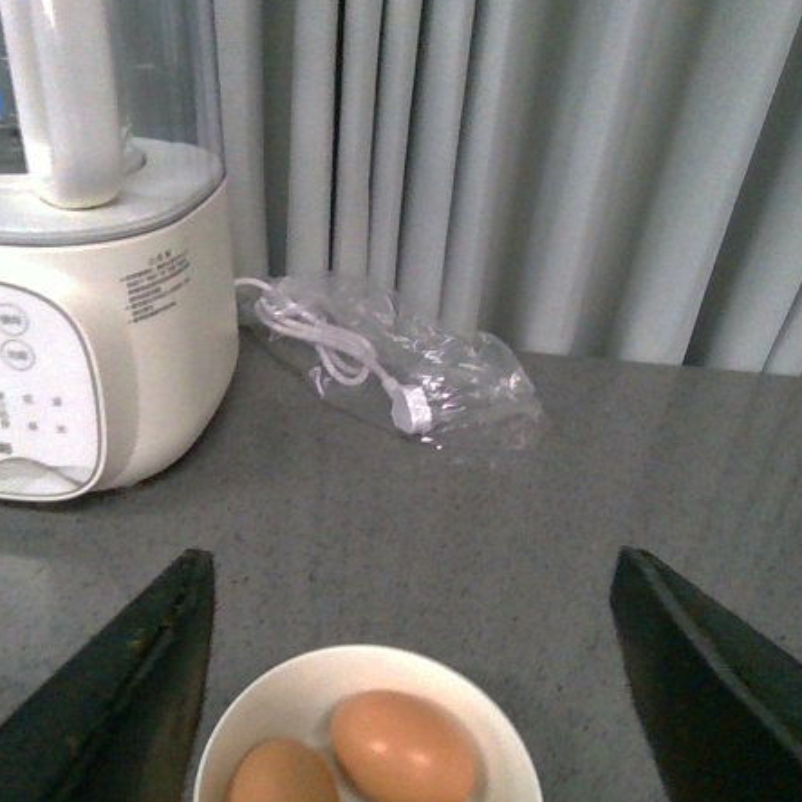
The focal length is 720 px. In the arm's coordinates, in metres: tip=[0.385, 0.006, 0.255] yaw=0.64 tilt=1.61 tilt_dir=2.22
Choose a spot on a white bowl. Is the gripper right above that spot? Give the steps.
White bowl: at (293, 698)
Spot straight below the gripper: below the picture
Gap right in the picture ≈ -0.024 m
Gap up in the picture ≈ 0.118 m
Picture right, in the arm's axes = (cos(yaw), sin(yaw)) = (cos(0.64), sin(0.64)) = (0.802, 0.597)
Picture up, in the arm's axes = (-sin(yaw), cos(yaw)) = (-0.597, 0.802)
Move = gap right * picture right + gap up * picture up = -0.024 * (0.802, 0.597) + 0.118 * (-0.597, 0.802) = (-0.090, 0.080) m
New position = tip + move = (0.385, 0.006) + (-0.090, 0.080) = (0.295, 0.086) m
Distance to move = sqrt((-0.090)^2 + 0.080^2) = 0.120 m
Lined up (within 0.02 m)? 0.120 >= 0.02, so no
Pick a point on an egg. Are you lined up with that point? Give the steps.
Egg: at (401, 750)
Spot straight below the gripper: below the picture
Gap right in the picture ≈ 0.017 m
Gap up in the picture ≈ 0.097 m
Picture right, in the arm's axes = (cos(yaw), sin(yaw)) = (cos(0.64), sin(0.64)) = (0.802, 0.597)
Picture up, in the arm's axes = (-sin(yaw), cos(yaw)) = (-0.597, 0.802)
Move = gap right * picture right + gap up * picture up = 0.017 * (0.802, 0.597) + 0.097 * (-0.597, 0.802) = (-0.044, 0.088) m
New position = tip + move = (0.385, 0.006) + (-0.044, 0.088) = (0.341, 0.094) m
Distance to move = sqrt((-0.044)^2 + 0.088^2) = 0.098 m
Lined up (within 0.02 m)? 0.098 >= 0.02, so no
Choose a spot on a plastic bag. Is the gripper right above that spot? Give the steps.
Plastic bag: at (477, 389)
Spot straight below the gripper: below the picture
Gap right in the picture ≈ 0.087 m
Gap up in the picture ≈ 0.374 m
Picture right, in the arm's axes = (cos(yaw), sin(yaw)) = (cos(0.64), sin(0.64)) = (0.802, 0.597)
Picture up, in the arm's axes = (-sin(yaw), cos(yaw)) = (-0.597, 0.802)
Move = gap right * picture right + gap up * picture up = 0.087 * (0.802, 0.597) + 0.374 * (-0.597, 0.802) = (-0.154, 0.352) m
New position = tip + move = (0.385, 0.006) + (-0.154, 0.352) = (0.231, 0.358) m
Distance to move = sqrt((-0.154)^2 + 0.352^2) = 0.384 m
Lined up (within 0.02 m)? 0.384 >= 0.02, so no
